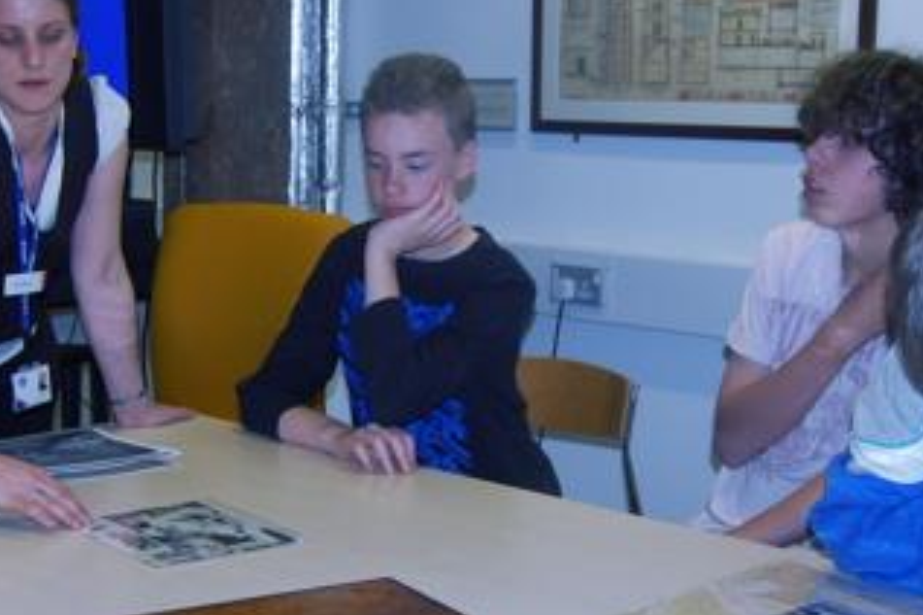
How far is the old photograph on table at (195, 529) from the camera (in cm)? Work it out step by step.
Edges: (94, 524), (296, 543)
Physical span ≈ 23.0 cm
Apparent span = √((296 - 94)² + (543 - 524)²) = 203 px
Focal length ≈ 1560 px
Depth = focal length × physical span / apparent span = 1560 × 23.0 / 203 = 176.7 cm
